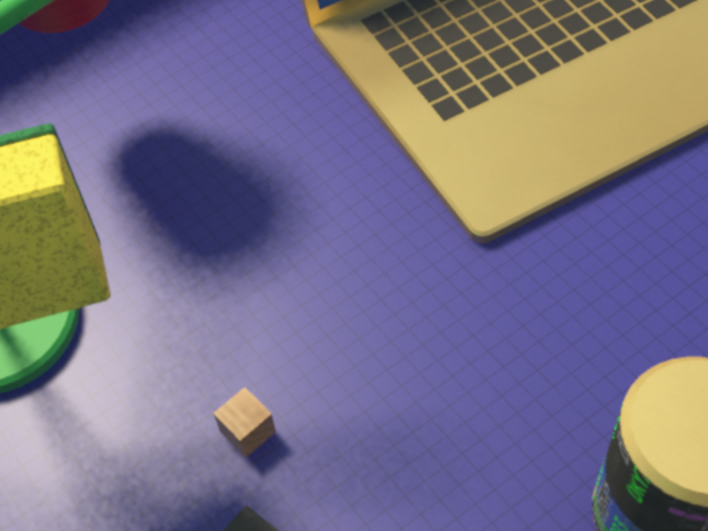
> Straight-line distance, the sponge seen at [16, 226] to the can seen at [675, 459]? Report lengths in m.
Approximately 0.303m.
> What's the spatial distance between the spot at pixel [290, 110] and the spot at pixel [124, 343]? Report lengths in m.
Close to 0.206m.
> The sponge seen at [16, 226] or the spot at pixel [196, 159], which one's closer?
Looks like the sponge seen at [16, 226].
